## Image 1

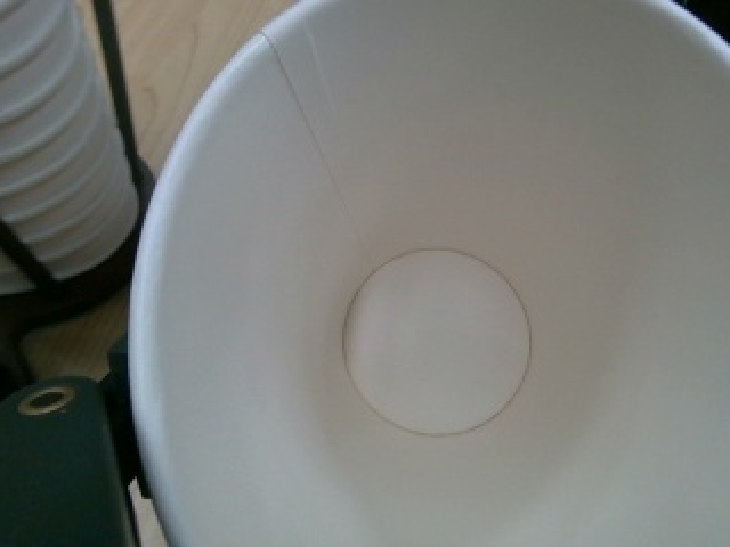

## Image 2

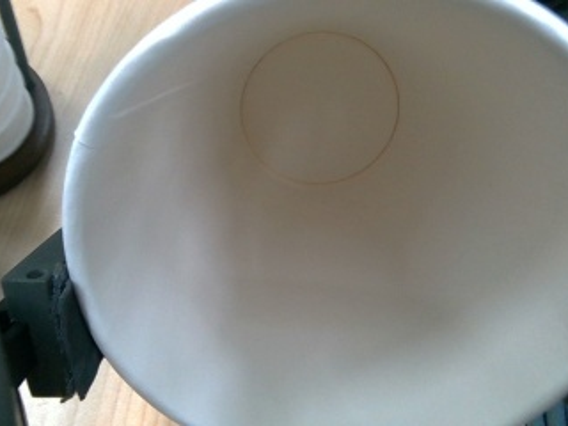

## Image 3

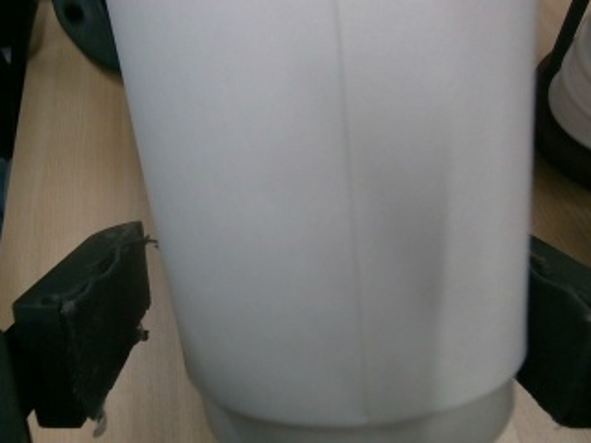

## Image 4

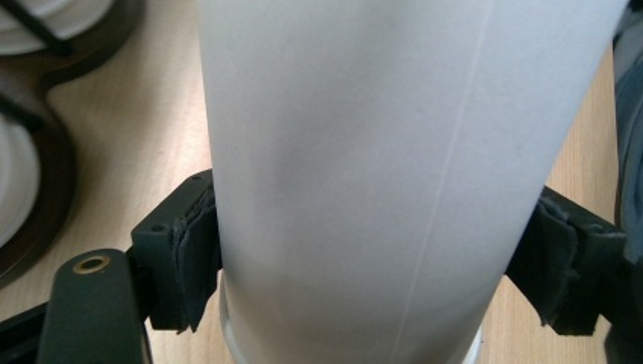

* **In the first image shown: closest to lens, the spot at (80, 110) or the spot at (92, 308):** the spot at (80, 110)
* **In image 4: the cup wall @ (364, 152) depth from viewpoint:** 0.04 m
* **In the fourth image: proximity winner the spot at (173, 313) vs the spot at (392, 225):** the spot at (392, 225)
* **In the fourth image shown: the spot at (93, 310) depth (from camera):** 0.05 m
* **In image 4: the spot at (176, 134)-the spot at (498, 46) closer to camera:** the spot at (498, 46)
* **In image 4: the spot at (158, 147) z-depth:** 0.16 m
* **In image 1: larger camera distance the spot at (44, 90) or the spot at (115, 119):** the spot at (115, 119)
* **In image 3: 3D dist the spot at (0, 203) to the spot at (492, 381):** 0.30 m
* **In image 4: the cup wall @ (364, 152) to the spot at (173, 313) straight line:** 0.06 m
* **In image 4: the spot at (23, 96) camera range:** 0.14 m
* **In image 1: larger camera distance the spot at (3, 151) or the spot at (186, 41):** the spot at (186, 41)
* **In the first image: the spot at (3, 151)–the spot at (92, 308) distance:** 0.09 m
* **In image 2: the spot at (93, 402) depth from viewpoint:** 0.17 m
